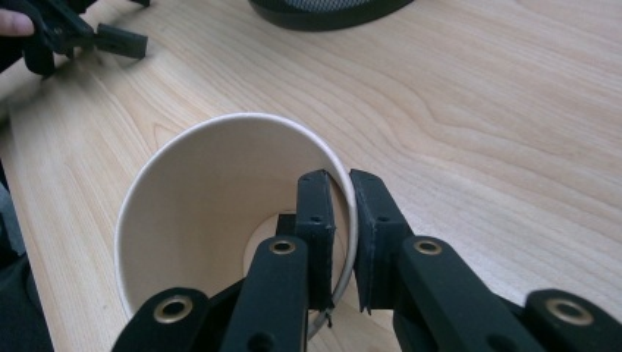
[request] What's the distance from my viewpoint to the spot at pixel [128, 128]? A rough figure will do.
[reply] Roughly 26 cm.
[request] The spot at pixel [370, 34] is how far from the spot at pixel [33, 257]? A rough figure will do.
[reply] The distance is about 29 cm.
[request] camera to the spot at pixel [338, 119] distance pls
A rough figure will do.
[reply] I'd say 21 cm.
